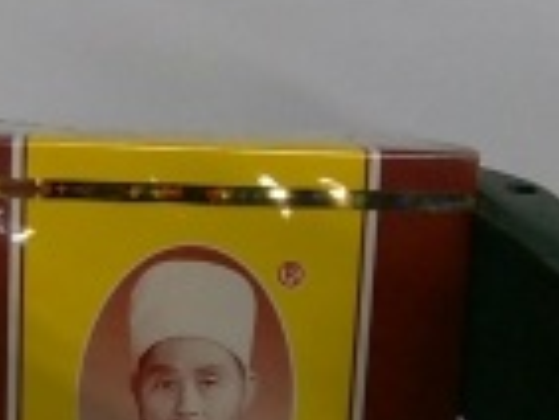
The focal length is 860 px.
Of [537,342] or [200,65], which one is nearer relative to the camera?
[537,342]

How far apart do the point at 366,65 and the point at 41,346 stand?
0.317 feet

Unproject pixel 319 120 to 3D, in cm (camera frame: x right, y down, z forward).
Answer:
(0.6, -1.6, 15.9)

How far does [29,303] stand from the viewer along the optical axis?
0.273 ft

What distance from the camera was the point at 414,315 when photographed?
3.62 inches

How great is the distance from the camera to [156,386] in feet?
0.28

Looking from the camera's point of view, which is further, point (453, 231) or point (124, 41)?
point (124, 41)

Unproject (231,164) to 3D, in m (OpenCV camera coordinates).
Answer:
(-0.005, -0.004, 0.085)

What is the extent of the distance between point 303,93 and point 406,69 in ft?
0.06

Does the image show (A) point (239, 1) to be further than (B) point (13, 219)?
Yes

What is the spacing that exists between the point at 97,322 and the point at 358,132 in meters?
0.09

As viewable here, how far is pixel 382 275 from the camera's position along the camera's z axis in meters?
0.09

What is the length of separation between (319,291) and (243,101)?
0.08 m

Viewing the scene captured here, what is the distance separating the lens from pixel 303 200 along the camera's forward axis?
0.286 ft

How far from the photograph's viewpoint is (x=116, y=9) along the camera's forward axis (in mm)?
160

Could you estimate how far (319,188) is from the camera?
8.8 cm

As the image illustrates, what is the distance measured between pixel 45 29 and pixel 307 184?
0.295 ft

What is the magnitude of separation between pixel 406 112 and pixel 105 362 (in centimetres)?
9.2

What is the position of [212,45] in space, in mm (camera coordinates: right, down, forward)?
(-13, -31, 160)

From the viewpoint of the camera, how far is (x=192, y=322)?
0.09 metres

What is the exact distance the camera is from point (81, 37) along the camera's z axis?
15.8 cm
